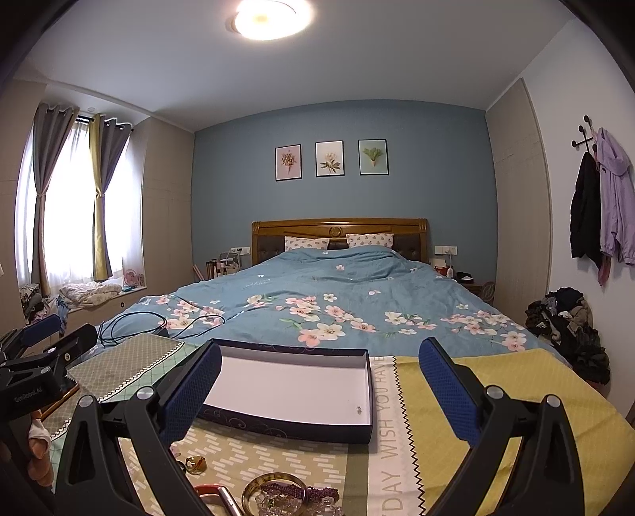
Need depth of point (x=239, y=411) from the camera. Report lengths in m. Reply in plain English. Answer: The camera is 0.28 m from point (x=239, y=411).
Does point (x=381, y=195) sit beyond the 1.8 m mark from the camera? Answer: yes
Please identify which of point (x=412, y=234) and point (x=195, y=225) is nearest the camera. Reply in plain English. Answer: That's point (x=412, y=234).
Please report the distance between the lens and point (x=344, y=145). Report lengths in m. Reply in plain English. Answer: 2.30 m.
Distance between point (x=344, y=145) and point (x=183, y=124) please
Report lengths in m. Reply in plain English. Answer: Around 2.07 m, point to point.
What's the distance to point (x=210, y=102) from the camera position? Report lengths in m. Reply in plain English. Answer: Roughly 1.95 m from the viewpoint.
Point (x=183, y=124) is how far from the camera? Report lengths in m. Reply in plain English. Answer: Approximately 2.32 m.
